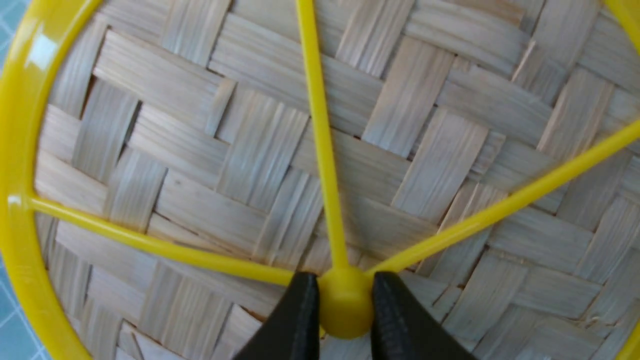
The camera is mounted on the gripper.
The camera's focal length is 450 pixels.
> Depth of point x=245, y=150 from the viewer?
0.115 m.
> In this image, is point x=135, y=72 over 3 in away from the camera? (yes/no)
Yes.
